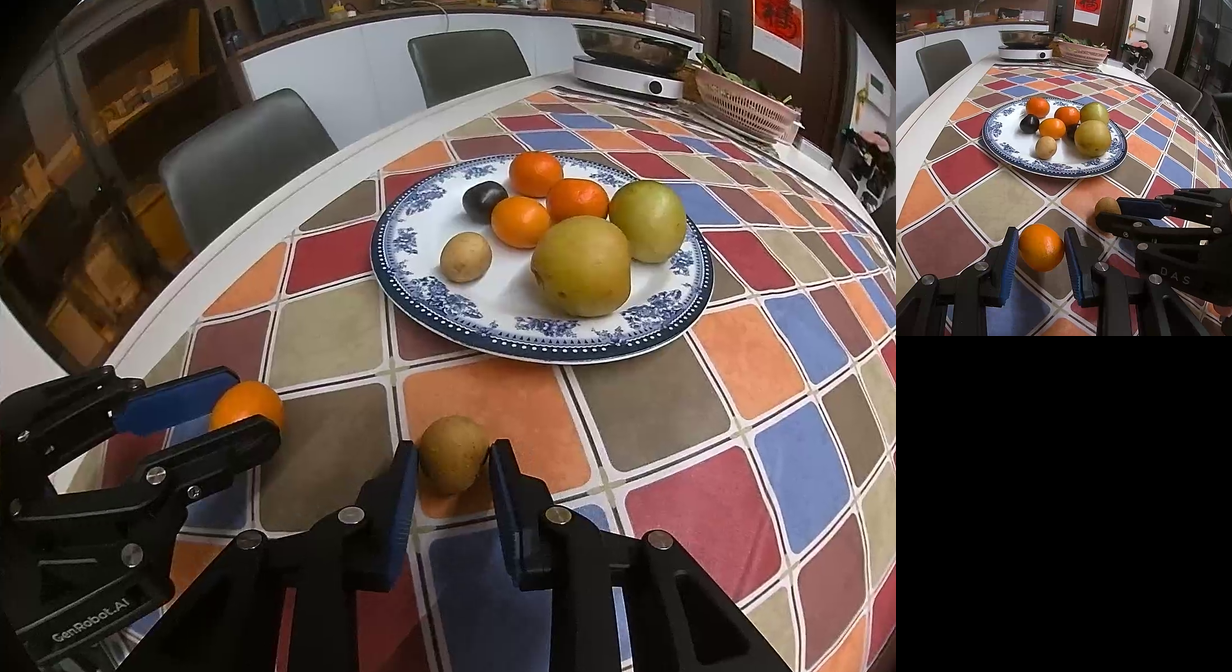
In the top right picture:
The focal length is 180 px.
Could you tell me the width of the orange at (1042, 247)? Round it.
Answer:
About 0.03 metres, judging by the image.
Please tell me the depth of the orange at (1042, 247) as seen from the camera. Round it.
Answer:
0.11 metres, roughly.
